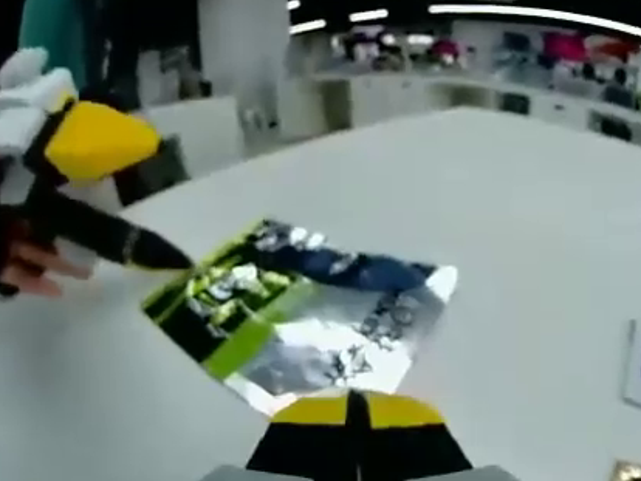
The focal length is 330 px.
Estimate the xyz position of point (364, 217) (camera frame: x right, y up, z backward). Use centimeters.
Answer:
(3.5, 1.9, -26.1)

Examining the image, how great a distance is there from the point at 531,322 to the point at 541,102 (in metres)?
2.16

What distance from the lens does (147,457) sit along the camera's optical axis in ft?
0.33

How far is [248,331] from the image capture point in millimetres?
163

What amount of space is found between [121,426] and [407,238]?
0.685 ft

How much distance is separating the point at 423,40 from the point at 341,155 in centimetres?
438.5

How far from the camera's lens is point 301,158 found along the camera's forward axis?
431 mm

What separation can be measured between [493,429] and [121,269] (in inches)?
10.58

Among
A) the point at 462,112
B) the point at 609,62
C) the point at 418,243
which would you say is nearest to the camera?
the point at 418,243

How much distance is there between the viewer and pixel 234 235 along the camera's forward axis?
25.8 cm

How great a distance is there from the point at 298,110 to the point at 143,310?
337.8 cm

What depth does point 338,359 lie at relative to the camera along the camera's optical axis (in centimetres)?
14.1

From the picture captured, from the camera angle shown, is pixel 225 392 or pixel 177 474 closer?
pixel 177 474

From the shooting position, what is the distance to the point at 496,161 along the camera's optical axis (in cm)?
36.4

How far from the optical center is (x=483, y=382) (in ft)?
0.38

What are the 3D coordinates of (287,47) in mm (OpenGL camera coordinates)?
(-468, 2348, -3509)

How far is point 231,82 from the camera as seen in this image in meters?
3.55

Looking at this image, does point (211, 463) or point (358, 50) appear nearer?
point (211, 463)

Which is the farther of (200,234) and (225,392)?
(200,234)

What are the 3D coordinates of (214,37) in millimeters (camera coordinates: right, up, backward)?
(-1353, 2425, -3288)

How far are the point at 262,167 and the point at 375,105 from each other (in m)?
2.38

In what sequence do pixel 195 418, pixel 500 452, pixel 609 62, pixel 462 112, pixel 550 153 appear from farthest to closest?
pixel 609 62
pixel 462 112
pixel 550 153
pixel 195 418
pixel 500 452

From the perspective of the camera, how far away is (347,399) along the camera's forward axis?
97 mm
